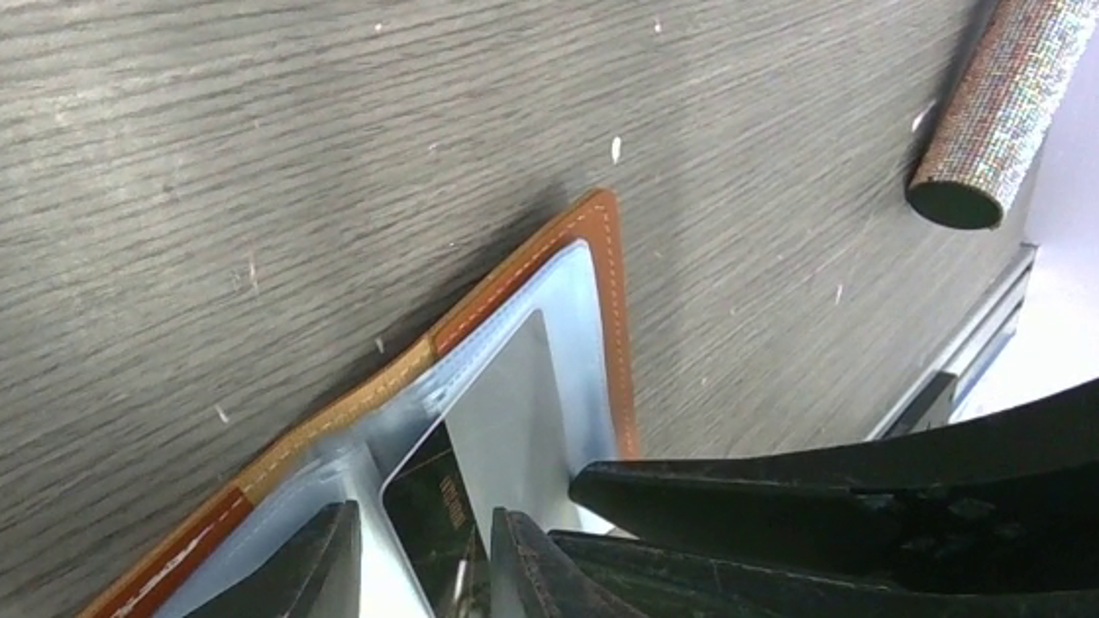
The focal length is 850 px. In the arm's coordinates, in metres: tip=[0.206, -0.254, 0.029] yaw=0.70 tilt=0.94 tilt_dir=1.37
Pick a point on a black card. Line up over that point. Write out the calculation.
Black card: pixel (426, 501)
Going straight down, the gripper lands at: (362, 500)
Error right in the picture ~ 0.015 m
Error up in the picture ~ -0.005 m
Picture right, in the arm's axes = (cos(yaw), sin(yaw)) = (cos(0.70), sin(0.70)) = (0.765, 0.644)
Picture up, in the arm's axes = (-sin(yaw), cos(yaw)) = (-0.644, 0.765)
Move = error right * picture right + error up * picture up = 0.015 * (0.765, 0.644) + (-0.005) * (-0.644, 0.765) = (0.015, 0.006) m
Goal = tip + move = (0.206, -0.254) + (0.015, 0.006) = (0.221, -0.248) m
Length of the move = sqrt(0.015**2 + 0.006**2) = 0.016 m
Lined up to begin with (within 0.02 m)? 0.016 < 0.02, so yes
